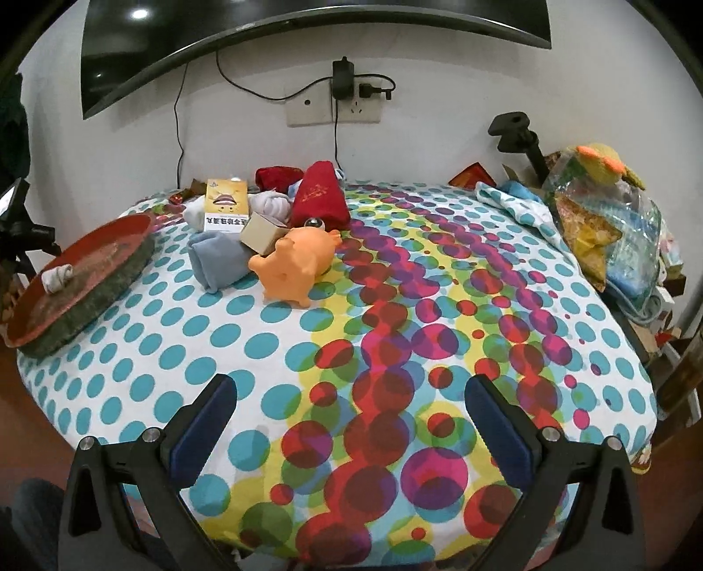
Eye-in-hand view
Between the surface at (286, 487) and the surface at (380, 224), how far is it? (in millimeters) Answer: 293 millimetres
Which of these is closer to the viewer: the surface at (341, 161) or the surface at (320, 381)? Answer: The surface at (320, 381)
Depth of the surface at (380, 224) from the viewer? (in millimeters) Answer: 323 millimetres
Work out how much farther the surface at (301, 403) lies from the camera than the surface at (286, 487) does. (in millimeters) Answer: 38 millimetres
Which has the lower depth value, the surface at (471, 287) or the surface at (487, 492)? Answer: The surface at (487, 492)
Quick check: how far is the surface at (487, 492) from the surface at (301, 403)? (in millimeters) Answer: 112 millimetres
